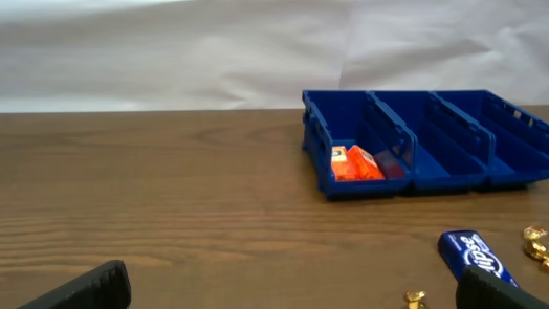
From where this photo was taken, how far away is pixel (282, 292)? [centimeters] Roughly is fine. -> About 29 cm.
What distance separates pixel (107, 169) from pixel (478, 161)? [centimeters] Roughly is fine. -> About 47 cm.
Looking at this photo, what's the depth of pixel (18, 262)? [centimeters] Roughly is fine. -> About 31 cm.
